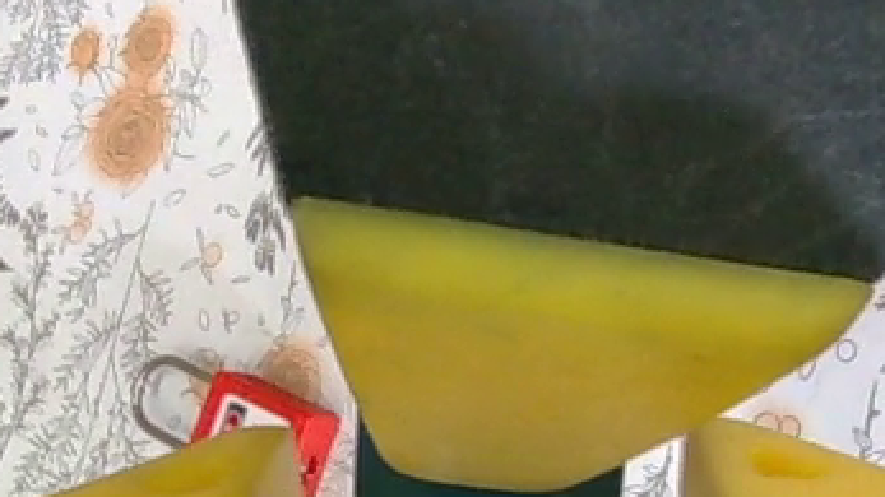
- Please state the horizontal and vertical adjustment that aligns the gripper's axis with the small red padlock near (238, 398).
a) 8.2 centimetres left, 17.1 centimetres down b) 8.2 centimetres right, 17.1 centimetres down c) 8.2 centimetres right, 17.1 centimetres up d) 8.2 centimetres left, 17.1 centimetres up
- a
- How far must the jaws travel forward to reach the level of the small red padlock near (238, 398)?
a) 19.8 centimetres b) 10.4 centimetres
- a
